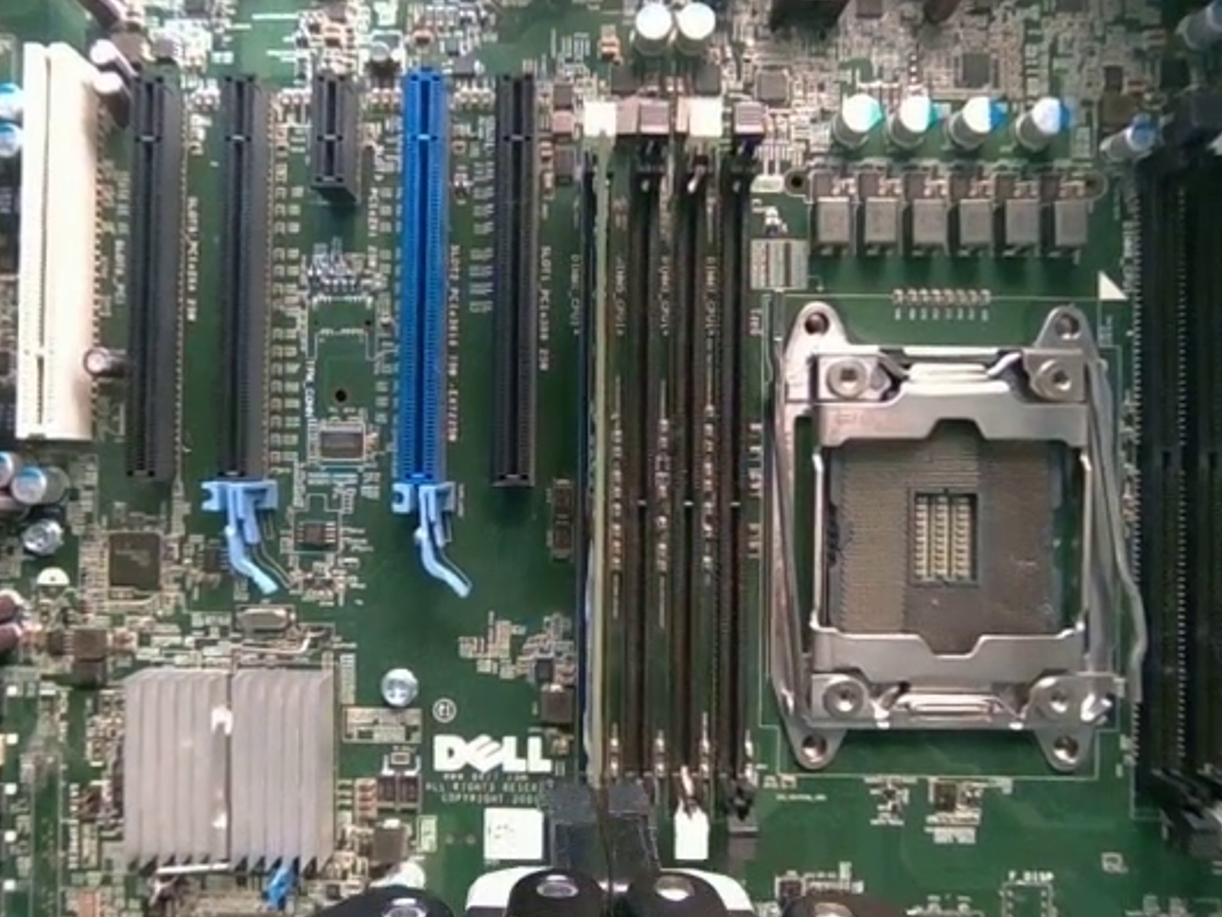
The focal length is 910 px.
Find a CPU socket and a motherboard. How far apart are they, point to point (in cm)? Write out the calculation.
CPU socket: at (938, 508), depth ≈ 20.3 cm
Motherboard: at (521, 353), depth ≈ 20.3 cm
Difference across the image ≈ 9.9 cm
Depth difference = 20.3 - 20.3 = 0.0 cm
Straight-line distance = sqrt(difference across the image^2 + depth difference^2) = sqrt(9.9^2 + 0.0^2) = 9.9 cm
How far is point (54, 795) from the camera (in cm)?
20.8
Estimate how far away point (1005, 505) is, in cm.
20.2
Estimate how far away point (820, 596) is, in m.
0.202
